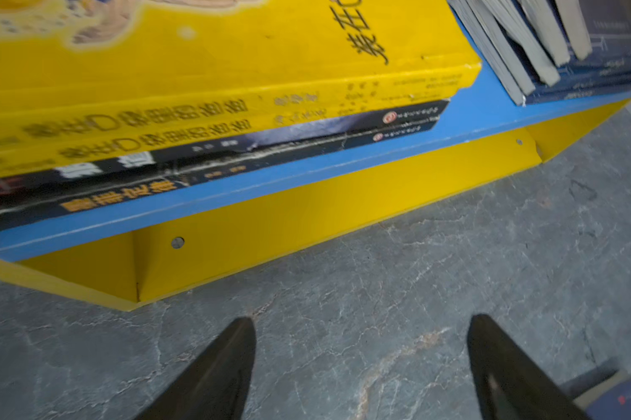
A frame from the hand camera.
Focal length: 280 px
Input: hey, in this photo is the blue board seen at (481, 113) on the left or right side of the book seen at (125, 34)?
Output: right
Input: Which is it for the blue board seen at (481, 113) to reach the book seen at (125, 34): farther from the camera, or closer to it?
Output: closer
